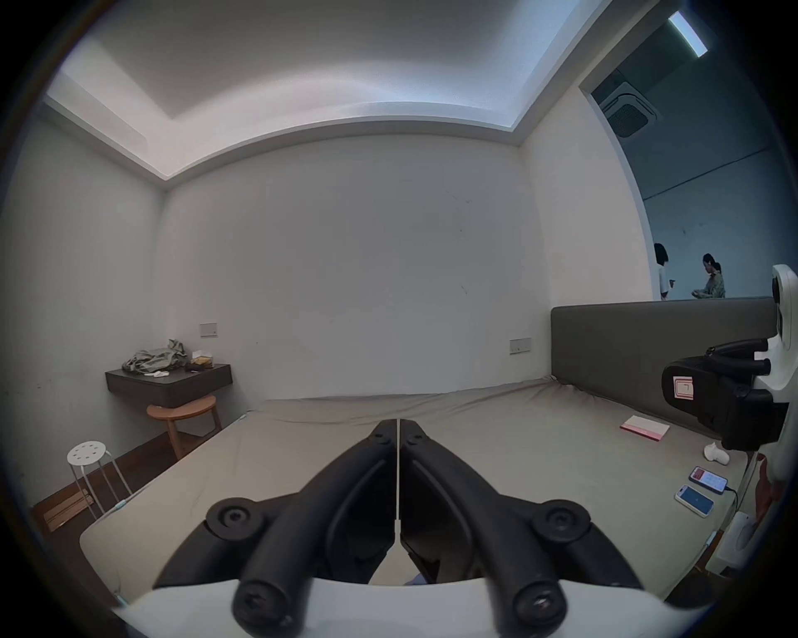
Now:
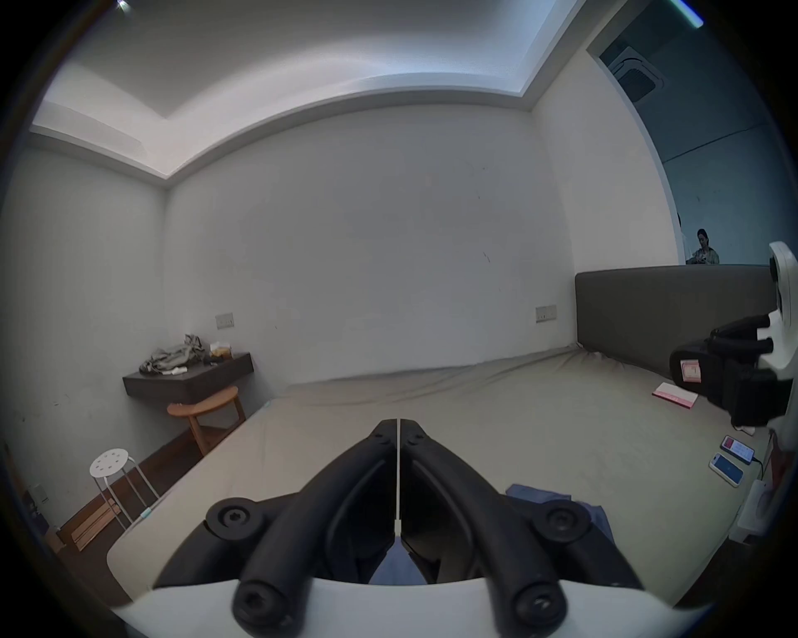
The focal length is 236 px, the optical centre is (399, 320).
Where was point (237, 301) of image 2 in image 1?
[222, 312]
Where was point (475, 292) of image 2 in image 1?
[451, 323]
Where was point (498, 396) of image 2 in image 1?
[466, 425]
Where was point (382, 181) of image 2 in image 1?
[370, 210]
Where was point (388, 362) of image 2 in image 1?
[363, 385]
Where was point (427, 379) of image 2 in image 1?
[399, 404]
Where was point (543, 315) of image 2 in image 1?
[517, 348]
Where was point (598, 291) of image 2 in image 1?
[575, 325]
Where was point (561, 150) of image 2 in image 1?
[547, 187]
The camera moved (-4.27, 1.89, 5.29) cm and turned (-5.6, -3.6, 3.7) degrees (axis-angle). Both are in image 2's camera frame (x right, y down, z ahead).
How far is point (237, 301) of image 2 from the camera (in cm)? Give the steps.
In image 1: (222, 312)
Lens distortion: too large to triangulate
Depth by eye: about 138.0 cm
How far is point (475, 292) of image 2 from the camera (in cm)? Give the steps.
In image 1: (451, 323)
Lens distortion: small
With the camera's turn undone = (451, 323) rotated by (5.6, 3.6, -3.7) degrees = (466, 296)
Disparity in x = 466 - 475 = -9 px, too small to triangulate
Depth by eye: about 136.8 cm
